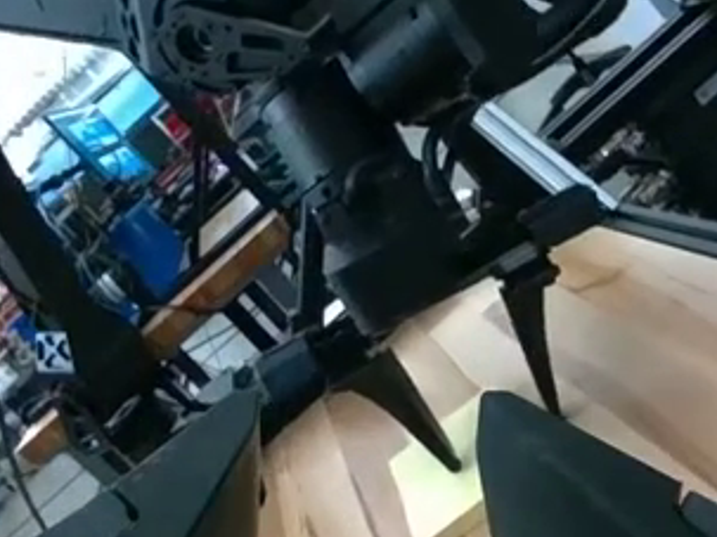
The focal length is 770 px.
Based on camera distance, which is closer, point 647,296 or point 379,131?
point 379,131

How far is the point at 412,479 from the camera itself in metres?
0.423

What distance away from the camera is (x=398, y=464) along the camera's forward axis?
1.466 ft

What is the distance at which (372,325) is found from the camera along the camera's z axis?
1.156ft

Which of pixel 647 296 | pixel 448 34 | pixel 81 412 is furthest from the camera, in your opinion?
pixel 81 412

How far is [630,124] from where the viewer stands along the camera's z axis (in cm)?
63.6

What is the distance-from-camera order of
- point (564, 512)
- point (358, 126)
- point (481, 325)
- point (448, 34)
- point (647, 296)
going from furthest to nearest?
1. point (481, 325)
2. point (647, 296)
3. point (358, 126)
4. point (448, 34)
5. point (564, 512)

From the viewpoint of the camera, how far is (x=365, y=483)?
468 millimetres

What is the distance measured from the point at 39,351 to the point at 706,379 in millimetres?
480

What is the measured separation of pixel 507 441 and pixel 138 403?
1.890 feet

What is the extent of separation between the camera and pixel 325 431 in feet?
1.880

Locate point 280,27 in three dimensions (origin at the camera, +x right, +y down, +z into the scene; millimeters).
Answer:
(-34, -104, 333)

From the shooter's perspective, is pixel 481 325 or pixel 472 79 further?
pixel 481 325

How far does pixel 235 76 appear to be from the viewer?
0.341m

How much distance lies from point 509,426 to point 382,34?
0.254 m

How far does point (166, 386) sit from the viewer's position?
646mm

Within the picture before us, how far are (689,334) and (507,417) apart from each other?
0.999ft

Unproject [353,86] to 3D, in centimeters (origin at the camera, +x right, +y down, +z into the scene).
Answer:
(-0.3, -7.9, 33.5)

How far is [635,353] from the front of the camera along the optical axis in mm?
386

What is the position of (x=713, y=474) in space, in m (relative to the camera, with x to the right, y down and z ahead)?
(0.134, 0.078, 0.293)

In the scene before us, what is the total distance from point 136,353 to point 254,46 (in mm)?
368

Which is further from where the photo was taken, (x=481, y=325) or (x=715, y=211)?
(x=715, y=211)

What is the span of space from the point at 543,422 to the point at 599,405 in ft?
0.973
